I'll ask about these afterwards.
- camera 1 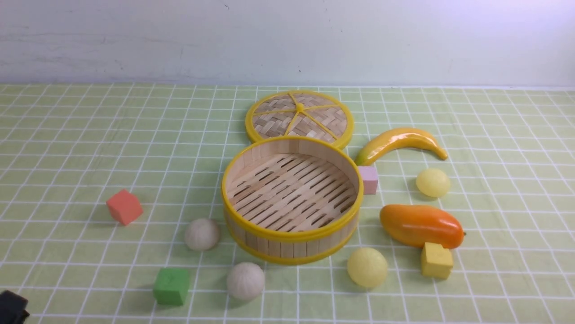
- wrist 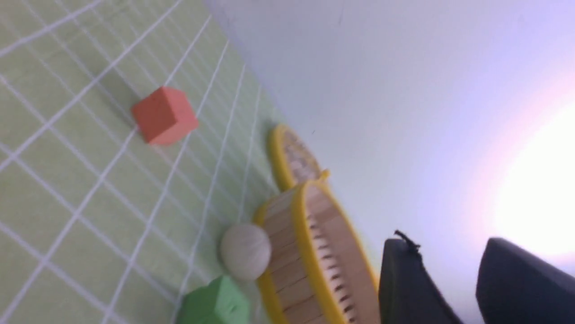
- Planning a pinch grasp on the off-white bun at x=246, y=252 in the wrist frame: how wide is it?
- 1.8 inches
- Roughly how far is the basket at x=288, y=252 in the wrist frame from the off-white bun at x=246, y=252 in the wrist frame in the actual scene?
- 2.3 inches
